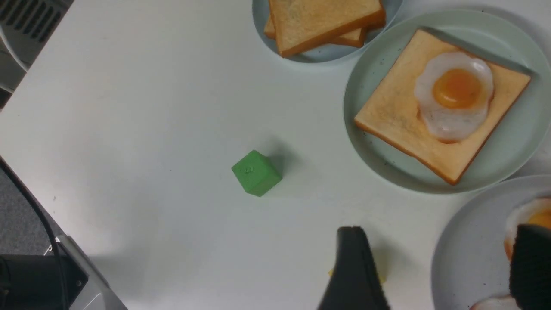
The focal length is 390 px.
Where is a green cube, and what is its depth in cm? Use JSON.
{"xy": [257, 175], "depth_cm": 41.3}
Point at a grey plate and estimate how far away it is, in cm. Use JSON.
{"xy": [329, 52], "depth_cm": 44.7}
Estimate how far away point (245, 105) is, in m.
0.480
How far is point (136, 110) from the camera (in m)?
0.544
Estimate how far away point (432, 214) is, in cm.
37.3
